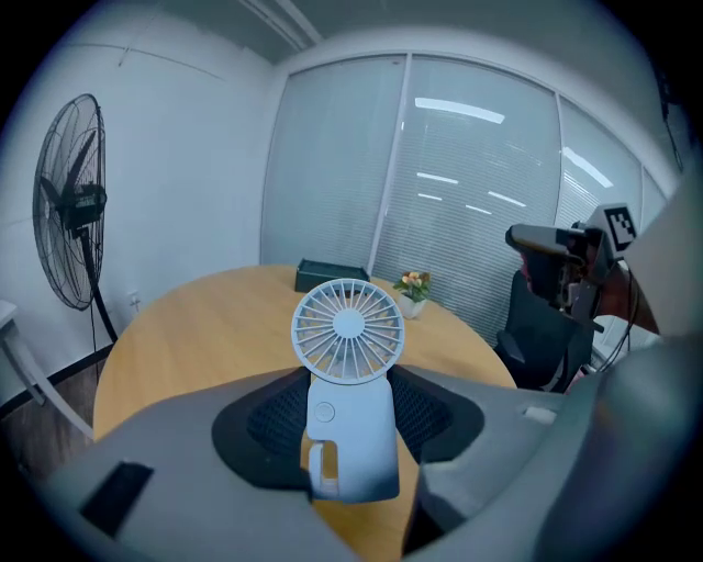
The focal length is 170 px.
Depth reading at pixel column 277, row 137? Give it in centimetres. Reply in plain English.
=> I'd say 114.1 centimetres.
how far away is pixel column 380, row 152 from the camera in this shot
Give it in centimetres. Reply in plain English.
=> Pixel column 380, row 152 sits about 92.0 centimetres away.
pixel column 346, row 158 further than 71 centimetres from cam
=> yes
